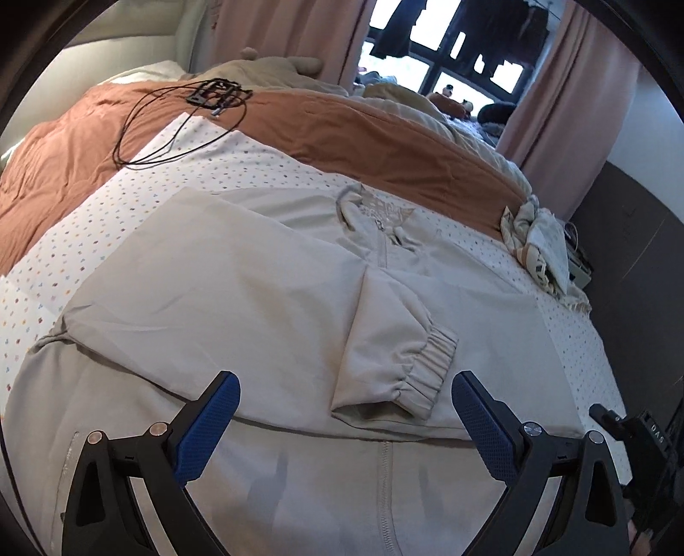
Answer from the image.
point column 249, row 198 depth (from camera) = 366 mm
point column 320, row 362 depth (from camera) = 226 mm
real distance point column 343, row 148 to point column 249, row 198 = 287 mm
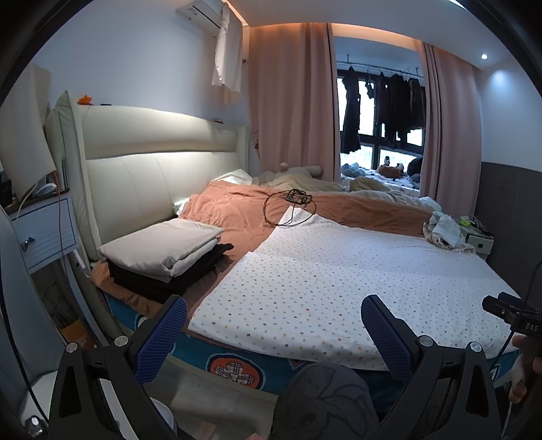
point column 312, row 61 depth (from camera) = 1476 mm
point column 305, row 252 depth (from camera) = 815 mm
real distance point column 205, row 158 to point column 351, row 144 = 1639 mm
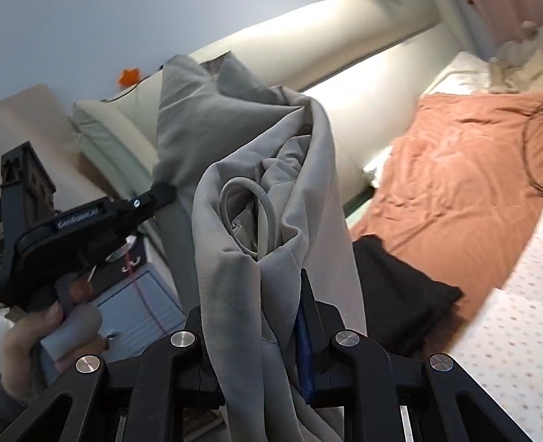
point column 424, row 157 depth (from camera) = 824 mm
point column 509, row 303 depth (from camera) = 393 mm
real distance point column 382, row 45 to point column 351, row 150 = 537 mm
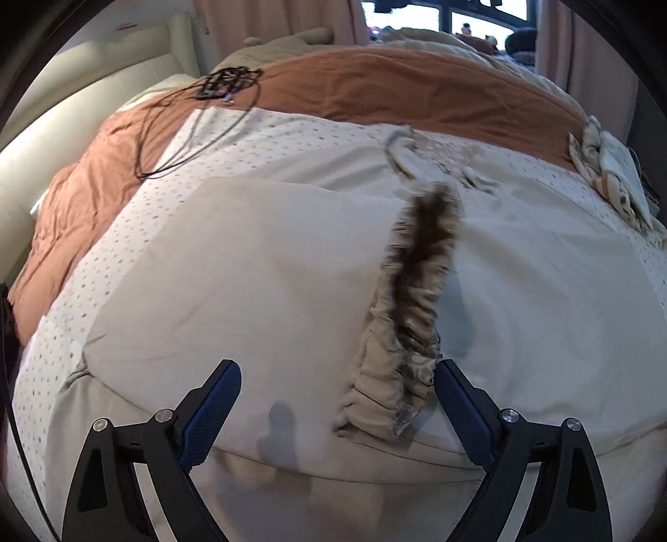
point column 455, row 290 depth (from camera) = 178 mm
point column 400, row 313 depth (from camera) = 126 mm
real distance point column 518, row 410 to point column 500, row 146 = 471 mm
